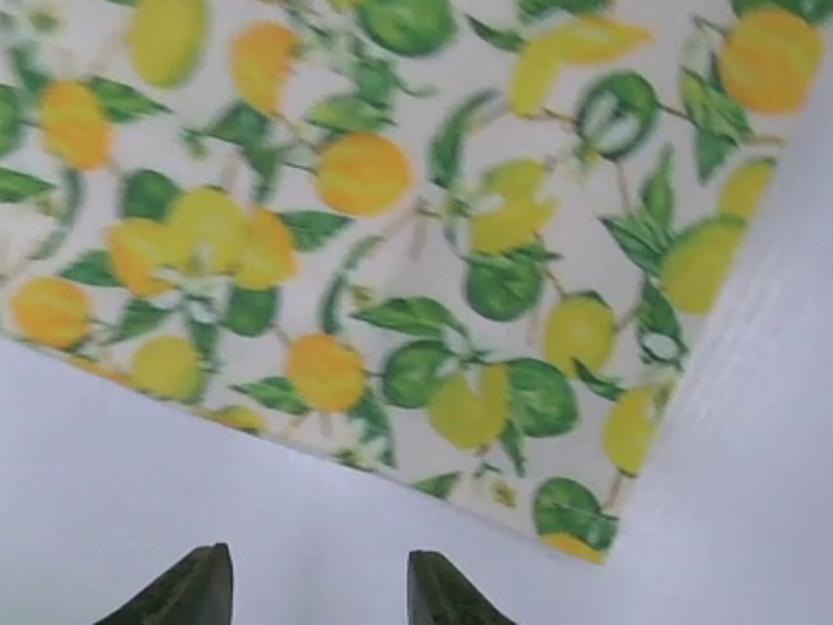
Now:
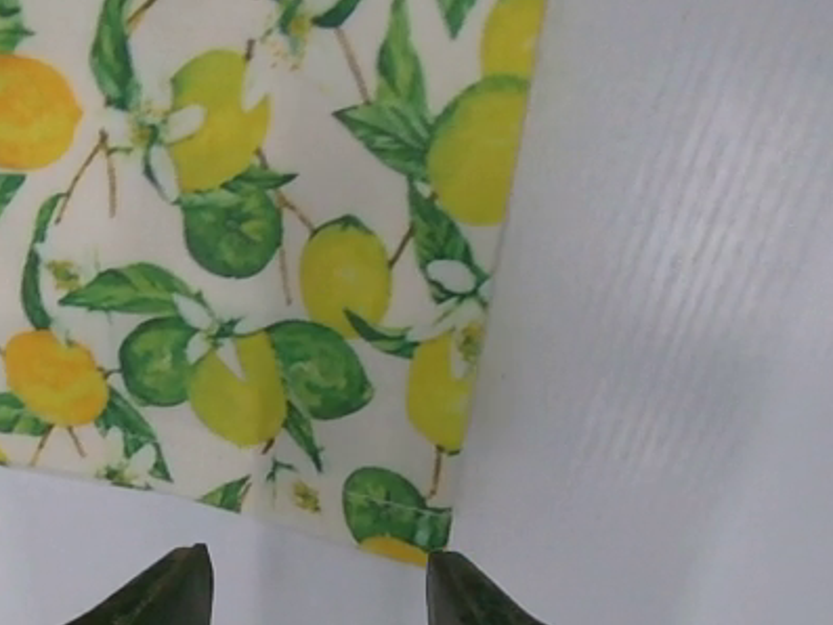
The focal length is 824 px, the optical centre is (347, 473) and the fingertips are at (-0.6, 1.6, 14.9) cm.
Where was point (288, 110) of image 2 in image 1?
[567, 209]
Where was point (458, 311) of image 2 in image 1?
[659, 372]
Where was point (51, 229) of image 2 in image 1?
[362, 261]
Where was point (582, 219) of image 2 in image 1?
[764, 321]
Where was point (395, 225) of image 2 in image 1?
[627, 303]
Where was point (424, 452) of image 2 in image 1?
[608, 472]
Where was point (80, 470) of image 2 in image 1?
[320, 448]
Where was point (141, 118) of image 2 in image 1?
[454, 195]
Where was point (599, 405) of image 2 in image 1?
[748, 457]
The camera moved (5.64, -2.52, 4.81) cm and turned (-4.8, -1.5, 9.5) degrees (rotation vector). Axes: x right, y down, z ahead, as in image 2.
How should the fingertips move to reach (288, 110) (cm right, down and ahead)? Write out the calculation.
Same point in image 1: (567, 209)
Lens distortion: small
Corrected for the turn = (567, 209) rotated by (4.8, 1.5, -9.5) degrees = (543, 92)
Parallax in x = 543 - 288 = 255 px
Pixels from centre = 543 - 347 = 196 px
Depth = (focal length · move right - pixels from centre · move ahead) / parallax = (824 · 5.64 - 196 · 4.81) / 255 = (4647.36 - 942.76) / 255 = 3704.6 / 255 = 14.5 cm
Right of the camera = (x - centre x) · depth / focal length = (288 - 347) · 14.5 / 824 = -1.0 cm
Down from the camera = (y - centre y) · depth / focal length = (110 - 473) · 14.5 / 824 = -6.4 cm
Offset = (right, down, depth) - fingertips = (-1.0, -6.4, 14.5) - (-0.6, 1.6, 14.9) = (-0.4, -8.0, -0.4) cm
Would the fingertips close on that exact spot? no
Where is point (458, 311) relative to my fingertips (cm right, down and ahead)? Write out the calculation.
Same point in image 1: (659, 372)
Lens distortion: small
Corrected for the turn = (659, 372) rotated by (4.8, 1.5, -9.5) degrees = (662, 246)
Parallax in x = 662 - 458 = 204 px
Pixels from centre = 662 - 347 = 315 px
Depth = (focal length · move right - pixels from centre · move ahead) / parallax = (824 · 5.64 - 315 · 4.81) / 204 = (4647.36 - 1515.15) / 204 = 3132.21 / 204 = 15.4 cm
Right of the camera = (x - centre x) · depth / focal length = (458 - 347) · 15.4 / 824 = 2.1 cm
Down from the camera = (y - centre y) · depth / focal length = (311 - 473) · 15.4 / 824 = -3.0 cm
Offset = (right, down, depth) - fingertips = (2.1, -3.0, 15.4) - (-0.6, 1.6, 14.9) = (2.7, -4.6, 0.5) cm
Would the fingertips close on that exact spot? no
